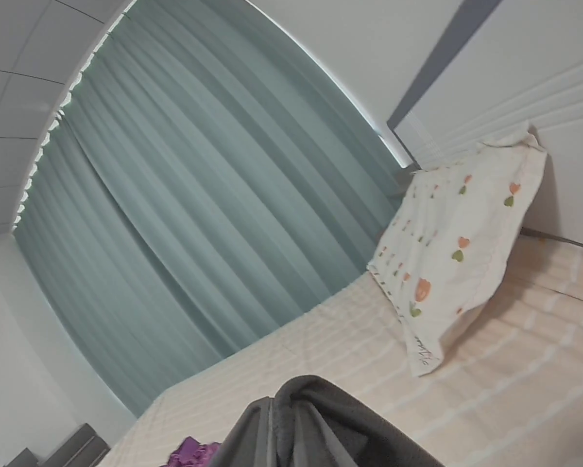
Operator: Tell me the distance from the camera to the point at (x=386, y=151). (Unit: feet)
Robot: 4.3 ft
Operator: Say how much deeper the point at (x=173, y=200) sits than the point at (x=388, y=148). (Unit: feet)
Robot: 0.9 ft
Operator: The point at (x=207, y=192) vs the point at (x=166, y=362), which is nearer the lens?
Robot: the point at (x=207, y=192)
Operator: From the camera's point of view, is the point at (x=318, y=142) or the point at (x=113, y=337) farther away?
Robot: the point at (x=113, y=337)
Operator: What's the 3D distance the point at (x=166, y=362) to the point at (x=173, y=200) (feet)?
Robot: 4.4 ft
